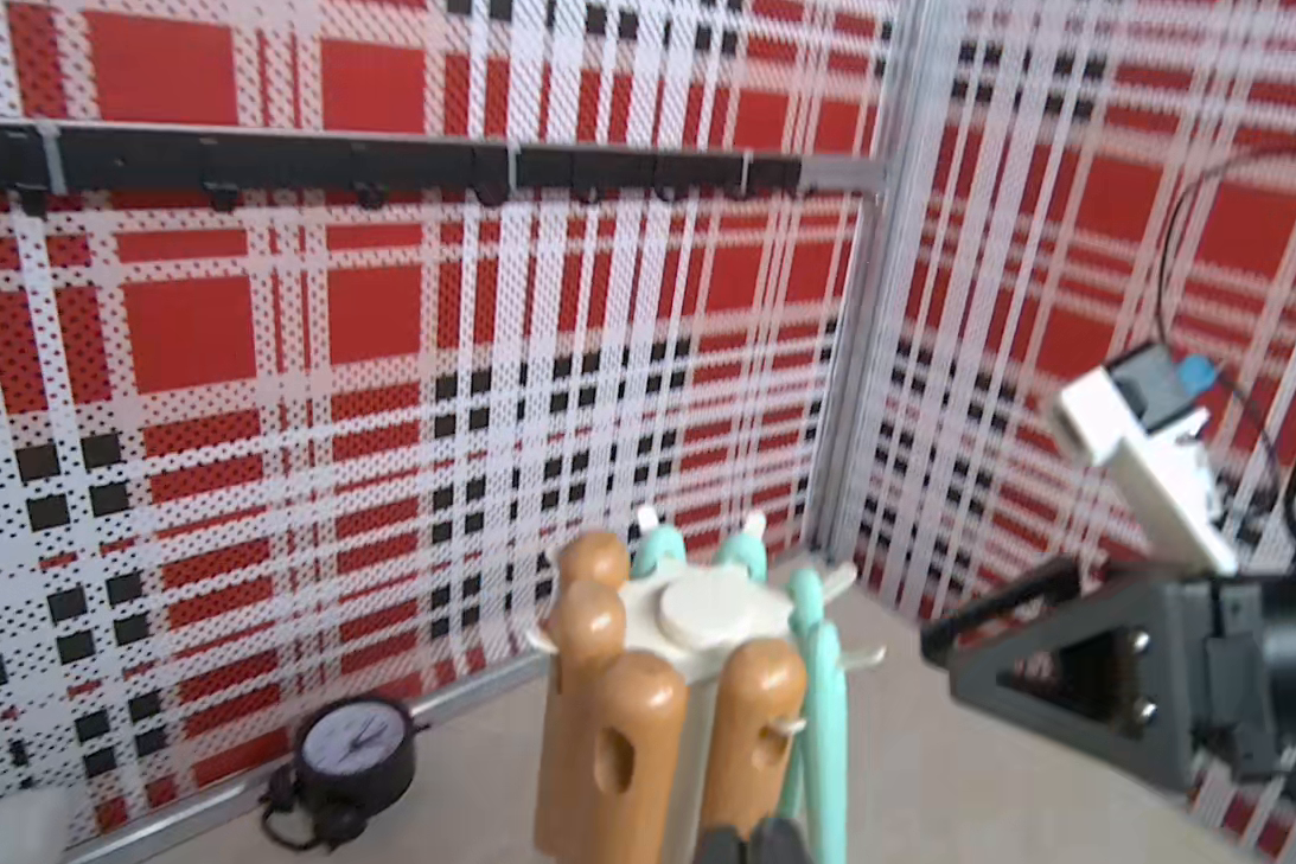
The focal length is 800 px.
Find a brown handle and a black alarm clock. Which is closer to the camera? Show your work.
Brown handle: at (639, 693), depth ≈ 17.8 cm
Black alarm clock: at (346, 772), depth ≈ 59.8 cm
Depths: 17.8 < 59.8
Answer: brown handle
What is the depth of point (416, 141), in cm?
52.4
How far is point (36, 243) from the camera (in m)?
0.440
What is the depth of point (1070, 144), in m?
0.782
